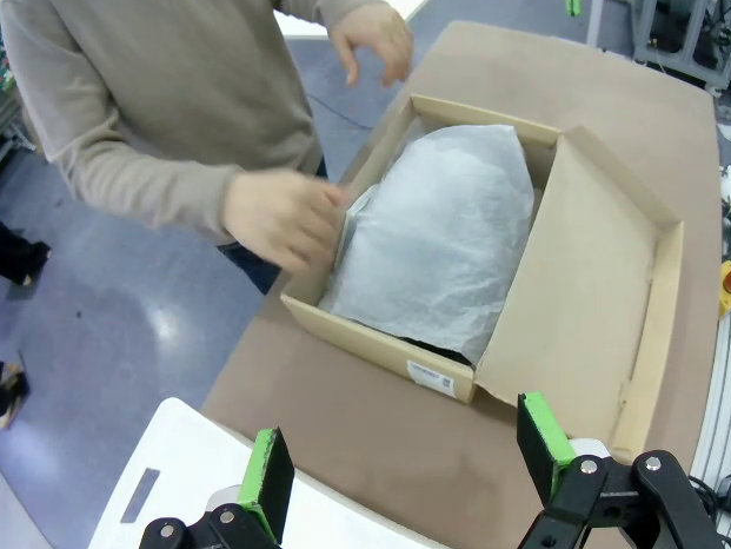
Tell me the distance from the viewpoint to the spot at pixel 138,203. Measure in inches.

16.5in

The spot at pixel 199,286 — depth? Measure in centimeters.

182.4cm

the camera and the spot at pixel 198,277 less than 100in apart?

Yes

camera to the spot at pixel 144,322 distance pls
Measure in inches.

70.9in

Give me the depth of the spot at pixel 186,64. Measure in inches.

19.2in

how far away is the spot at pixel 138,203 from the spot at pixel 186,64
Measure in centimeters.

21.2cm

